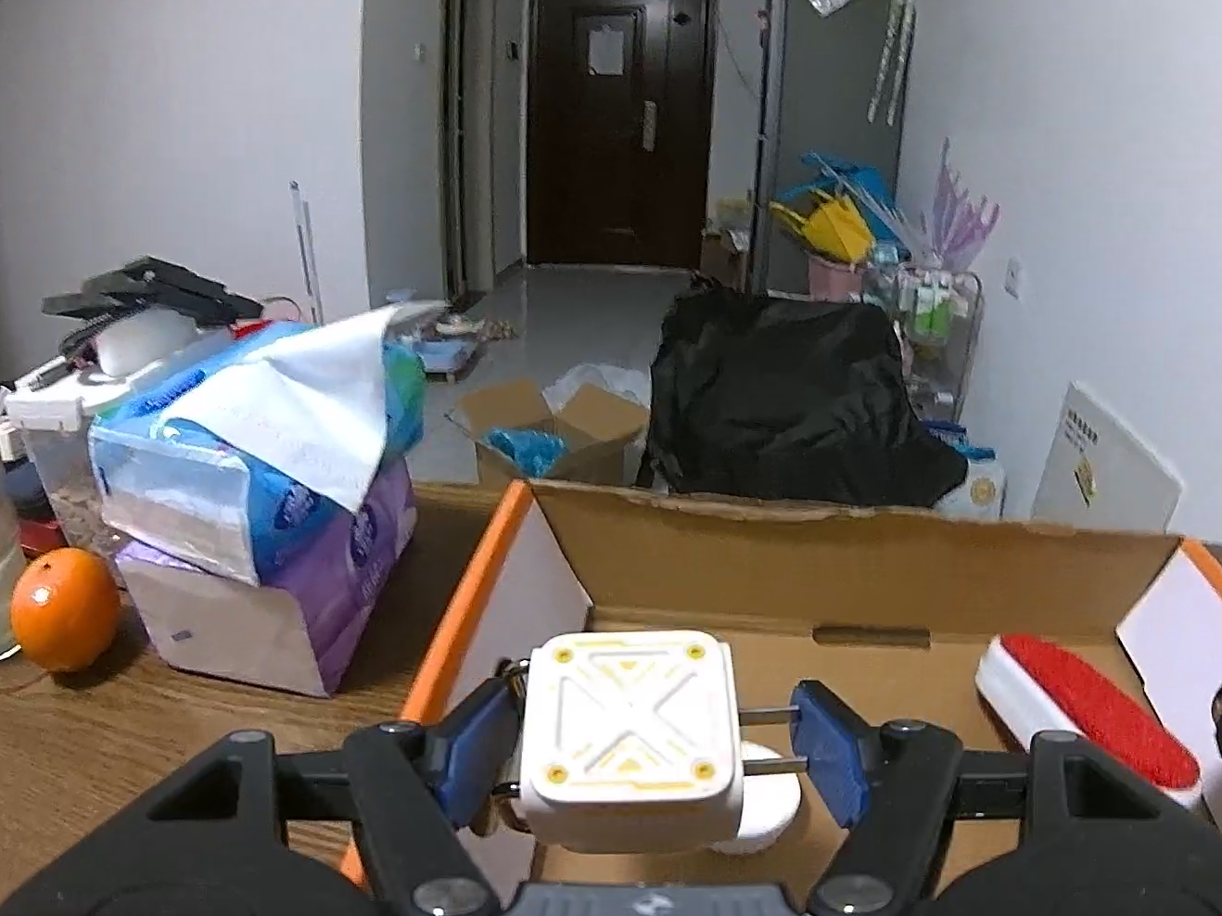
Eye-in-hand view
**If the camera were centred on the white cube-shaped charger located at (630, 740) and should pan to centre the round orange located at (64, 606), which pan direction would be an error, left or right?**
right

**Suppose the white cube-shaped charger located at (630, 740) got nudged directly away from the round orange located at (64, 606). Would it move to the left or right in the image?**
right

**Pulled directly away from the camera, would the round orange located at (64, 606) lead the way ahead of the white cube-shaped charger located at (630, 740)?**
yes

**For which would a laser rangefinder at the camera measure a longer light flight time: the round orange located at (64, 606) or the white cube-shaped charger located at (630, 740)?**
the round orange

